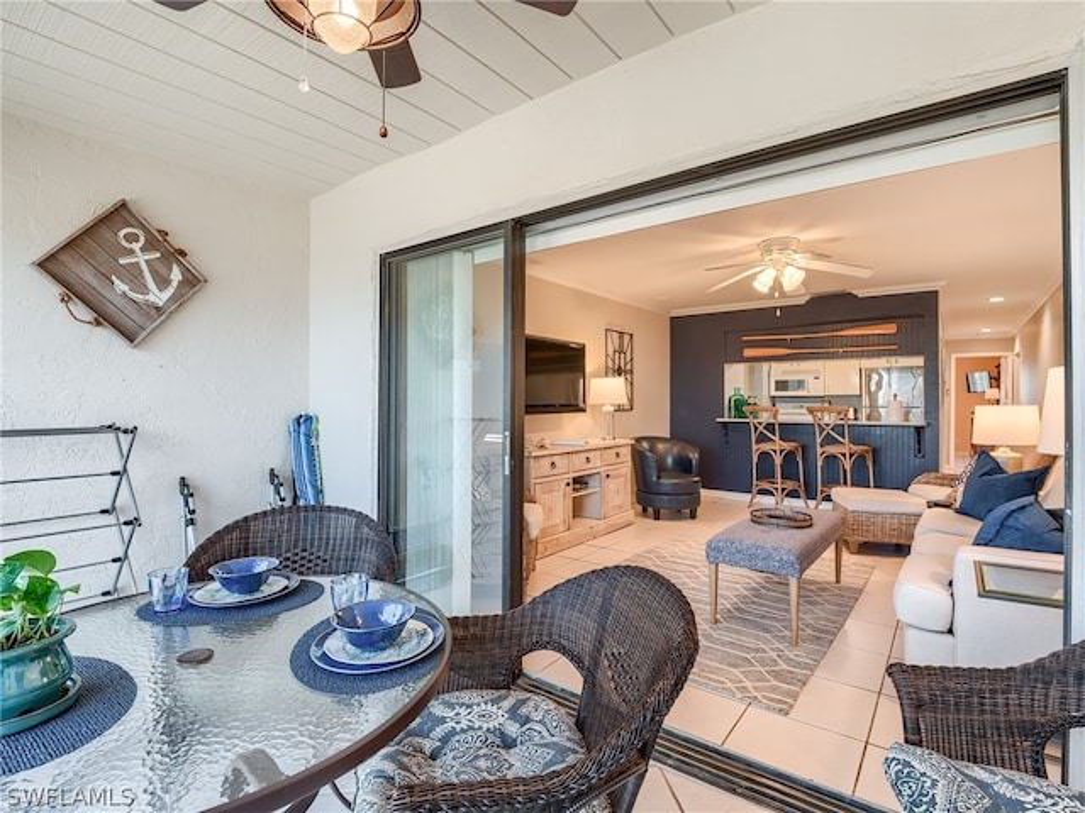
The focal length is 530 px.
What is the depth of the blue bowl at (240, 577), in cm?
140.6
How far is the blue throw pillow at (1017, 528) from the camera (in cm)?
217.8
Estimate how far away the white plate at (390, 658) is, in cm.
106.1
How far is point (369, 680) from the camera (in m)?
1.011
